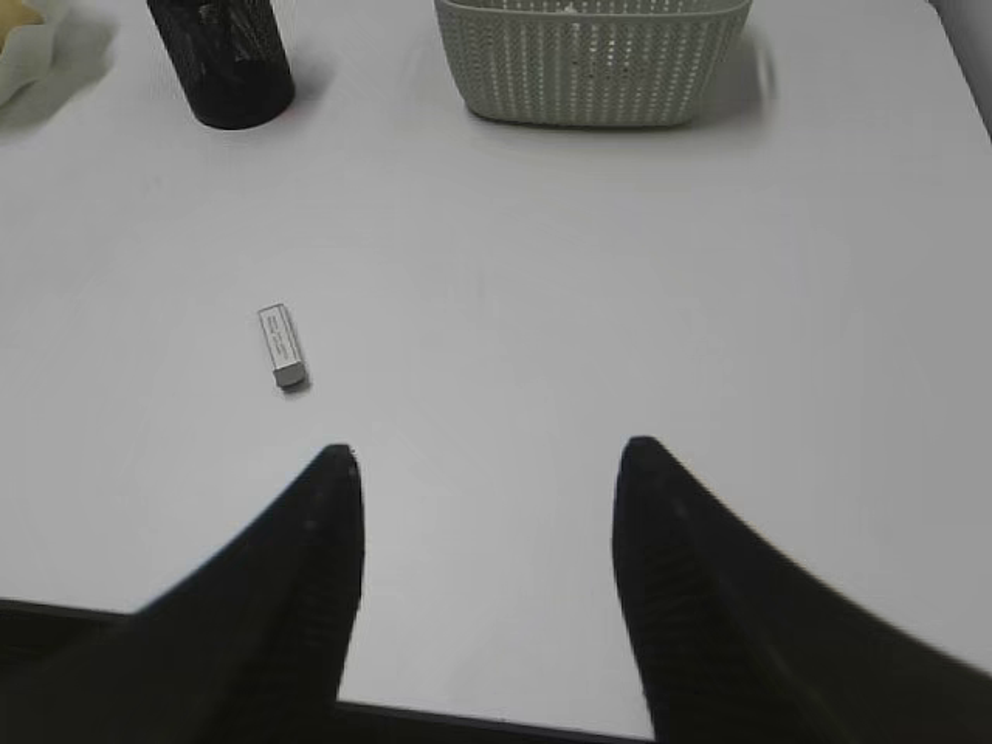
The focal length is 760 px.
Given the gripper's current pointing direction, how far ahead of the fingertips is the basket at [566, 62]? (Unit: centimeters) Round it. 39 cm
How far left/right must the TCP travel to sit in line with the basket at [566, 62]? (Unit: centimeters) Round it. right: 5 cm
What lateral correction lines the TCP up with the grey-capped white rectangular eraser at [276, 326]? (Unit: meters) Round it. left: 0.11 m
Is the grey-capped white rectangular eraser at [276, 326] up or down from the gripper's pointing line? down
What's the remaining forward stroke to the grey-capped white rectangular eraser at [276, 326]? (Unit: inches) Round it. 11 in
